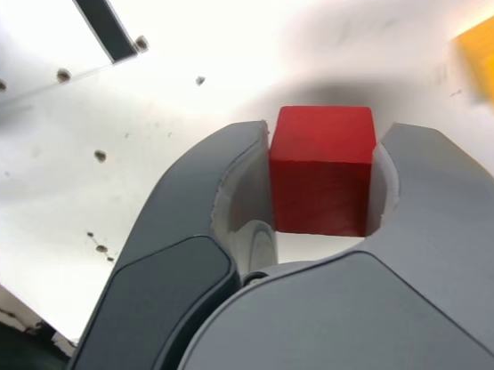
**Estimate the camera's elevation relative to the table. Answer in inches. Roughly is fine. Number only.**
9

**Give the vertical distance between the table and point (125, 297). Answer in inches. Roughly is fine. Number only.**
7

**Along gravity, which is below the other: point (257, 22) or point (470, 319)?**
point (257, 22)

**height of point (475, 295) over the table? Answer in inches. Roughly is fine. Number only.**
7

